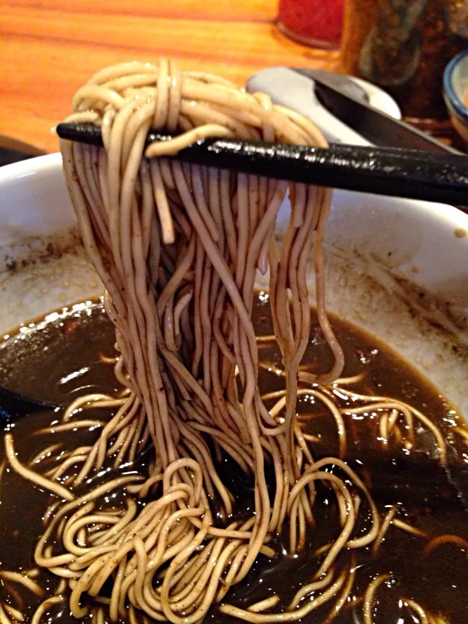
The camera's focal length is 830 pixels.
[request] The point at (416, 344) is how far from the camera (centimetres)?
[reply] About 55.6 cm.
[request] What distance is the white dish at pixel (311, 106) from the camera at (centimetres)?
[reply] About 58.9 cm.
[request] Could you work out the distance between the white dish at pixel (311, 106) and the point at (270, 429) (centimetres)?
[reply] About 25.0 cm.
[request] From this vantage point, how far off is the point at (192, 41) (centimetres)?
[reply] About 77.0 cm.
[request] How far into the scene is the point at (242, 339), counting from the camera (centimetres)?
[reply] About 43.3 cm.
